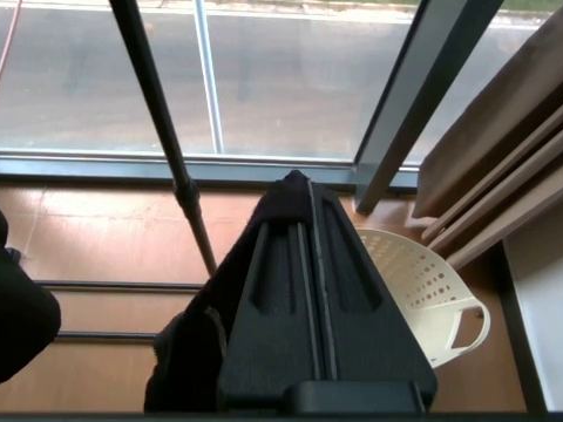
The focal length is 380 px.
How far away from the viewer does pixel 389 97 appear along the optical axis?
98.9 cm

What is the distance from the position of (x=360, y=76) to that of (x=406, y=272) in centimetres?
56.0

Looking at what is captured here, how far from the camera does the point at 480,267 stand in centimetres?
129.2

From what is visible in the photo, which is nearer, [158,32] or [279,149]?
[158,32]

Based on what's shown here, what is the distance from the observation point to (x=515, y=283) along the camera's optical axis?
1159mm

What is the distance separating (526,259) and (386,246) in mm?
427

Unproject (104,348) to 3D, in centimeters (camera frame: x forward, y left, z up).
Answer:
(107.0, 50.7, -39.7)

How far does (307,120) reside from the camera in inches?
44.54

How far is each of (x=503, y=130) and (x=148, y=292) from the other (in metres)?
1.037

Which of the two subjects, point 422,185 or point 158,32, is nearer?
point 158,32

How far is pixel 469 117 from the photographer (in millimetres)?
935

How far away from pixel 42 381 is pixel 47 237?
1.408ft

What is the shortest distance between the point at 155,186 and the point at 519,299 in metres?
1.208

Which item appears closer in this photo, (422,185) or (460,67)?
(460,67)

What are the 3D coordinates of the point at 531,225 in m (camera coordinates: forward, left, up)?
(1.090, -0.717, -0.042)

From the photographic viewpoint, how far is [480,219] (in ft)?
3.506

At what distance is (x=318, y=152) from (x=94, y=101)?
70.2 centimetres

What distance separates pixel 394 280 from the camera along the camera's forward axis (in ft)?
3.760

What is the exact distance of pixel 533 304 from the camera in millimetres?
1094

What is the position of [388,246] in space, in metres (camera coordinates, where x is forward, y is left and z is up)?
(1.064, -0.300, -0.101)

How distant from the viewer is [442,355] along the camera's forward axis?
2.944 feet
